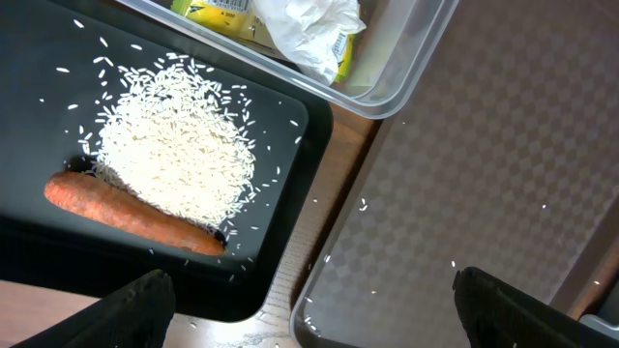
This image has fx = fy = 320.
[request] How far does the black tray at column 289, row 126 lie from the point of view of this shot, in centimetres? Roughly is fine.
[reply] about 25 centimetres
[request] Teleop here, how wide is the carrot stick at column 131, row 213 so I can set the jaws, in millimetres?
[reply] about 23 millimetres
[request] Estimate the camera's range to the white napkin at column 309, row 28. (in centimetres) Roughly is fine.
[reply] about 21 centimetres
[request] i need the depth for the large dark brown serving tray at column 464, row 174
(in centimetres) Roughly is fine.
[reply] about 29 centimetres
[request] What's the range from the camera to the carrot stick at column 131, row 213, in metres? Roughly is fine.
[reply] about 0.22 metres
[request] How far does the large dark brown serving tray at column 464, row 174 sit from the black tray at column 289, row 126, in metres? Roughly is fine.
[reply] about 0.17 metres
